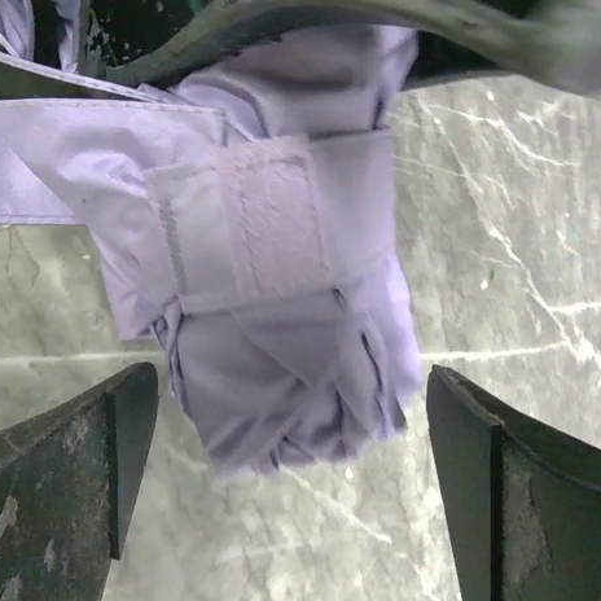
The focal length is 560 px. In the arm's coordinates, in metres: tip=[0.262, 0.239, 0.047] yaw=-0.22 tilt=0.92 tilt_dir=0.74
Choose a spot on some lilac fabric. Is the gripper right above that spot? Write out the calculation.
Lilac fabric: at (220, 175)
Going straight down, the gripper lands at: (291, 378)
Offset right in the picture: about -0.031 m
Offset up in the picture: about 0.051 m
Picture right, in the arm's axes = (cos(yaw), sin(yaw)) = (cos(-0.22), sin(-0.22)) = (0.976, -0.218)
Picture up, in the arm's axes = (-sin(yaw), cos(yaw)) = (0.218, 0.976)
Move = offset right * picture right + offset up * picture up = -0.031 * (0.976, -0.218) + 0.051 * (0.218, 0.976) = (-0.019, 0.057) m
New position = tip + move = (0.262, 0.239) + (-0.019, 0.057) = (0.243, 0.296) m
Length of the move = sqrt((-0.019)^2 + 0.057^2) = 0.060 m
Lined up (within 0.02 m)? 0.060 >= 0.02, so no
